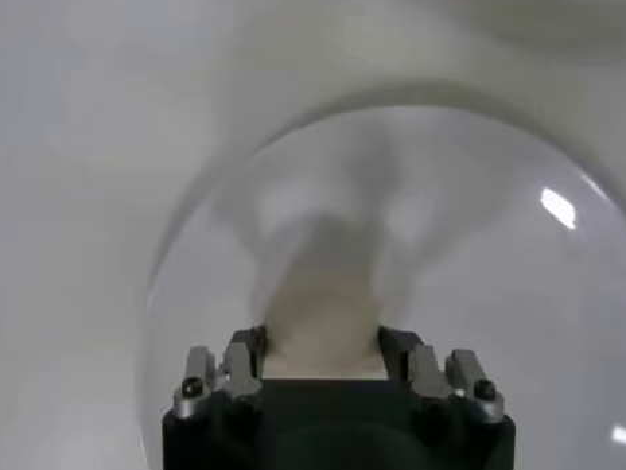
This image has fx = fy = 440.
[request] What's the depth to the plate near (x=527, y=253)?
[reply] 27.1 centimetres
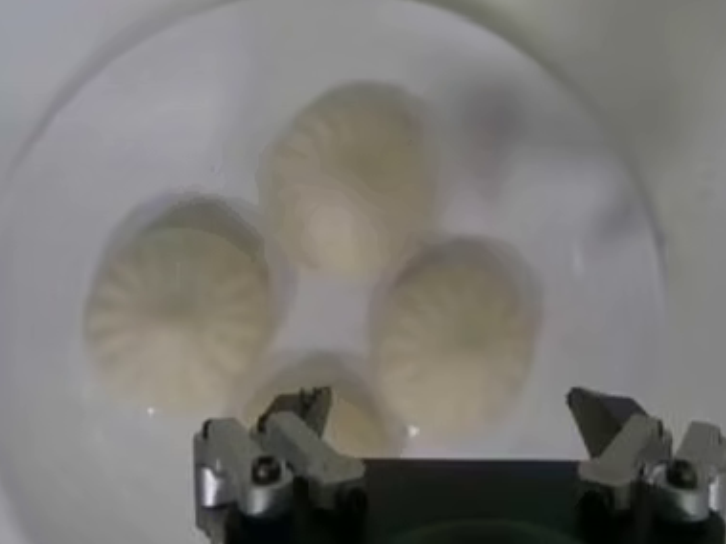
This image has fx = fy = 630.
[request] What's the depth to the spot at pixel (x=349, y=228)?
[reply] 29.9 centimetres
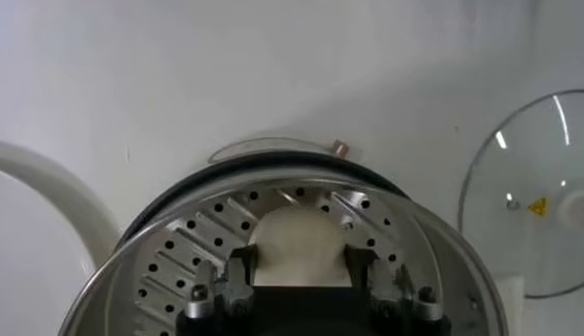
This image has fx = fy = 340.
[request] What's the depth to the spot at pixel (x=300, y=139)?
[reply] 40.2 centimetres
